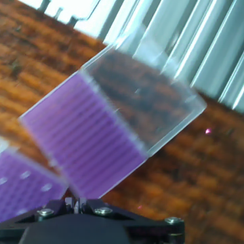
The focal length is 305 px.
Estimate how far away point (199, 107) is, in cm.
35.6
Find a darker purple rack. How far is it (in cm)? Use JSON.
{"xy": [83, 141], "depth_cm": 32.8}
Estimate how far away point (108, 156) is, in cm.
32.7
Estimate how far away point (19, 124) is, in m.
0.37
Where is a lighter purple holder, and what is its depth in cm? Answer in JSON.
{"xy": [1, 196], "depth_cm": 32.8}
